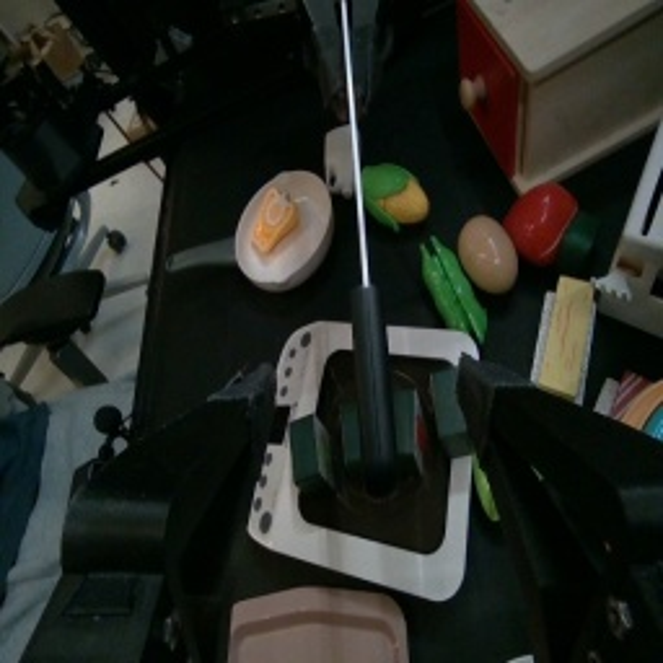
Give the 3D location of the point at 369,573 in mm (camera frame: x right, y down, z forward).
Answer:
(26, 133, 294)

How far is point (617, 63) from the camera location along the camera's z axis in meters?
0.339

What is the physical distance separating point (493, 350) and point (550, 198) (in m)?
0.108

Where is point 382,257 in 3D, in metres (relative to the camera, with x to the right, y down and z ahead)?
(0.050, -0.056, 0.425)

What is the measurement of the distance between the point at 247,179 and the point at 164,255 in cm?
13.2

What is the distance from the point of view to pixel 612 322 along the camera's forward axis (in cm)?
32.3

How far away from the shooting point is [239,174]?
1.821 feet

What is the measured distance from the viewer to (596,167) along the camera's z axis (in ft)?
1.277

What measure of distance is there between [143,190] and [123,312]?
1.718 ft

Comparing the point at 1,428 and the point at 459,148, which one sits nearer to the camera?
the point at 459,148

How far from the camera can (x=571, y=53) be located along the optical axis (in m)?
0.315

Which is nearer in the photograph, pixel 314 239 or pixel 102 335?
pixel 314 239

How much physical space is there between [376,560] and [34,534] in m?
0.529

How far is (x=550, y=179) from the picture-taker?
1.288 feet

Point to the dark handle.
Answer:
[371, 389]

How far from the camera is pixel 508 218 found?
364mm

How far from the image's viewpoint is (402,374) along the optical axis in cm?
34.4

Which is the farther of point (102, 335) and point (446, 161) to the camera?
point (102, 335)
